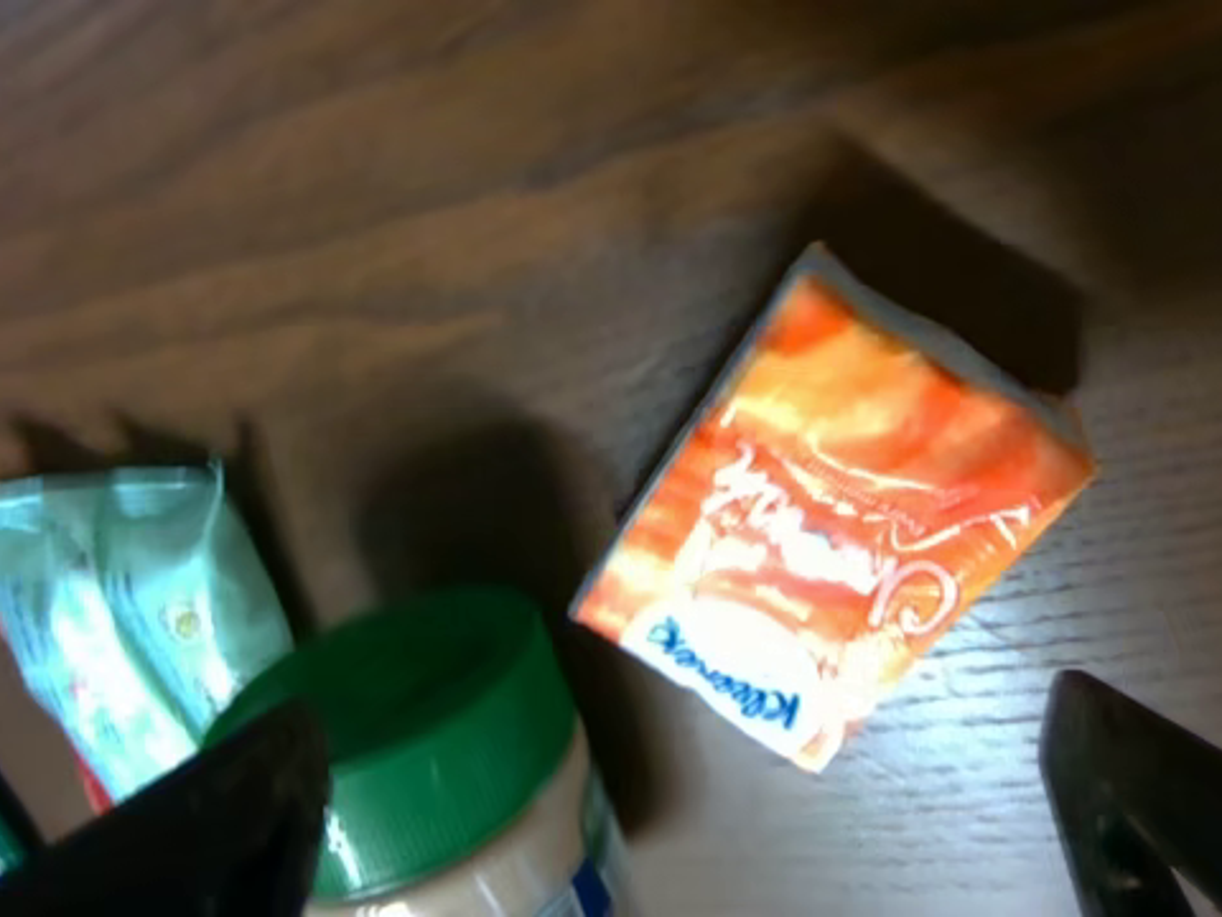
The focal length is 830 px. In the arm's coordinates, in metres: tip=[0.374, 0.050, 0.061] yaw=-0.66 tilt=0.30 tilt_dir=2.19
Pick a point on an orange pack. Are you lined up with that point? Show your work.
Orange pack: at (841, 533)
Where the gripper would land: (741, 590)
Offset right in the picture ≈ 0.015 m
Offset up in the picture ≈ 0.012 m
Picture right, in the arm's axes = (cos(yaw), sin(yaw)) = (cos(-0.66), sin(-0.66)) = (0.790, -0.613)
Picture up, in the arm's axes = (-sin(yaw), cos(yaw)) = (0.613, 0.790)
Move = offset right * picture right + offset up * picture up = 0.015 * (0.790, -0.613) + 0.012 * (0.613, 0.790) = (0.019, 0.000) m
Goal = tip + move = (0.374, 0.050) + (0.019, 0.000) = (0.393, 0.050) m
Distance to move = sqrt(0.019^2 + 0.000^2) = 0.019 m
Lined up (within 0.02 m)? 0.019 < 0.02, so yes
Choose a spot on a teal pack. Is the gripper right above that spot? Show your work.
Teal pack: at (103, 612)
Where the gripper would land: (741, 590)
Offset right in the picture ≈ -0.148 m
Offset up in the picture ≈ -0.033 m
Picture right, in the arm's axes = (cos(yaw), sin(yaw)) = (cos(-0.66), sin(-0.66)) = (0.790, -0.613)
Picture up, in the arm's axes = (-sin(yaw), cos(yaw)) = (0.613, 0.790)
Move = offset right * picture right + offset up * picture up = -0.148 * (0.790, -0.613) + (-0.033) * (0.613, 0.790) = (-0.137, 0.065) m
Goal = tip + move = (0.374, 0.050) + (-0.137, 0.065) = (0.237, 0.115) m
Distance to move = sqrt((-0.137)^2 + 0.065^2) = 0.152 m
Lined up (within 0.02 m)? 0.152 >= 0.02, so no
